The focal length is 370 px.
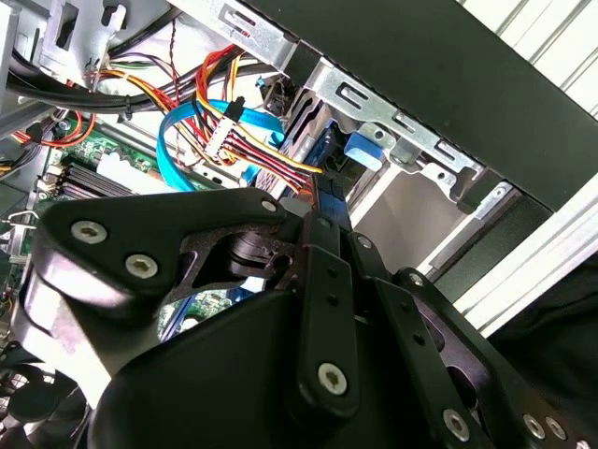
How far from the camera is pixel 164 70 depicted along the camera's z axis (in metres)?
0.257

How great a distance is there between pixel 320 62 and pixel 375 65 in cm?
1.9

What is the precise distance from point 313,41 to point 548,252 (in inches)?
15.33

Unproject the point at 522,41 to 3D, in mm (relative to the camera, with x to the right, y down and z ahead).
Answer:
(175, -141, 285)

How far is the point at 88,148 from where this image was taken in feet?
0.985

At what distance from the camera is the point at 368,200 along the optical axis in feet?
0.580

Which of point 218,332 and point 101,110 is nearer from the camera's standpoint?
point 218,332

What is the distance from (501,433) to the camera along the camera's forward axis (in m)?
0.081

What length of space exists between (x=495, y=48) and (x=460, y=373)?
107mm

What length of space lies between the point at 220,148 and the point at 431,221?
13.2 centimetres

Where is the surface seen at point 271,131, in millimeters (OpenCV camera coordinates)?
(-15, -50, 205)

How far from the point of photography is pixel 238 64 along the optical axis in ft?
0.714

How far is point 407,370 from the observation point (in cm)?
7.5

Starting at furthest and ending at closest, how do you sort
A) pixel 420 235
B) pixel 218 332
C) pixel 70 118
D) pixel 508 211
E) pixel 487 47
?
pixel 70 118
pixel 420 235
pixel 508 211
pixel 487 47
pixel 218 332

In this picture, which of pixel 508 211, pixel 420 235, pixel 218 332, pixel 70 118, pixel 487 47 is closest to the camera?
pixel 218 332

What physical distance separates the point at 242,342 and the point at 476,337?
7.1cm

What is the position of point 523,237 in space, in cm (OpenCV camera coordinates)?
(10.2, 0.7, 16.6)

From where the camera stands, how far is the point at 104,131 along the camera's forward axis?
0.301 m

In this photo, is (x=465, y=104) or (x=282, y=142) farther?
(x=282, y=142)

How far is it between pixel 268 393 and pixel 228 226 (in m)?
0.046

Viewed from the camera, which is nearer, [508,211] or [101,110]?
[508,211]

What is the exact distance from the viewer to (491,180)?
156 millimetres

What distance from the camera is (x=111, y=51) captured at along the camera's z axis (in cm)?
26.6
